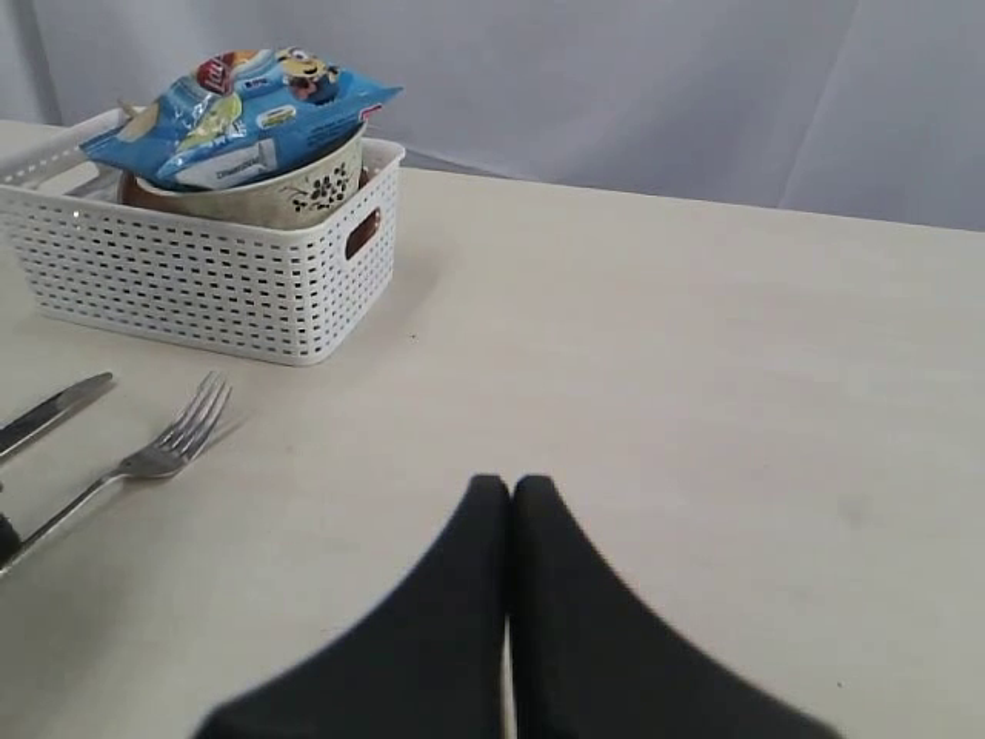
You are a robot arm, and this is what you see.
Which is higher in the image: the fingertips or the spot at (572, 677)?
The fingertips
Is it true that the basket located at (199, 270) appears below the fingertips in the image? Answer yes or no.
No
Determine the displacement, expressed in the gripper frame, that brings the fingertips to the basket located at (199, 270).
15.6 cm left, 3.7 cm down, 30.1 cm forward
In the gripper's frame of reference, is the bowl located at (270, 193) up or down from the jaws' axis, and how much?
0.7 cm up
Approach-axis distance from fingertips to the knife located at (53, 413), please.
26.6 cm
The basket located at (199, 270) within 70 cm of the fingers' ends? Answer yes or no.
Yes
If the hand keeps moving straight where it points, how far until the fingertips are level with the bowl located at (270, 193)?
28.9 cm
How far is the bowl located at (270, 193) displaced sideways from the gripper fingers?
11.0 cm left
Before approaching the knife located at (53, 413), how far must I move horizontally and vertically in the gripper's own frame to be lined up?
22.9 cm left, 10.5 cm down
